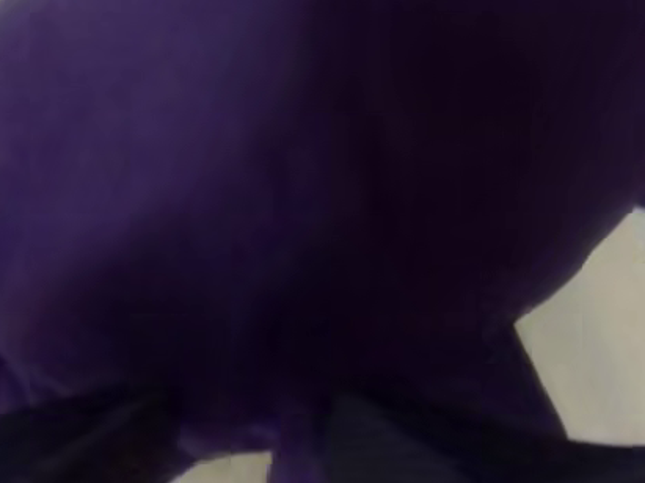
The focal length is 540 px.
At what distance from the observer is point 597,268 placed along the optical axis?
0.347 m

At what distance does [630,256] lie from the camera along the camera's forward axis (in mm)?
394

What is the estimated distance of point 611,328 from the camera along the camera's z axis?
0.318m

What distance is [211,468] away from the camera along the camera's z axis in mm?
155

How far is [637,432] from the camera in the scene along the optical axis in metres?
0.277

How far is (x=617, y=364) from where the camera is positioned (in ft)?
0.985

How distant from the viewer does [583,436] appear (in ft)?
0.813

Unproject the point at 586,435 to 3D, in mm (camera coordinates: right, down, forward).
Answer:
(143, 100, 250)

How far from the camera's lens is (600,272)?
13.72 inches

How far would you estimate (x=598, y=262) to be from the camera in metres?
0.355

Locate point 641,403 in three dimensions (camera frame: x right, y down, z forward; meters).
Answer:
(0.209, 0.101, 0.294)
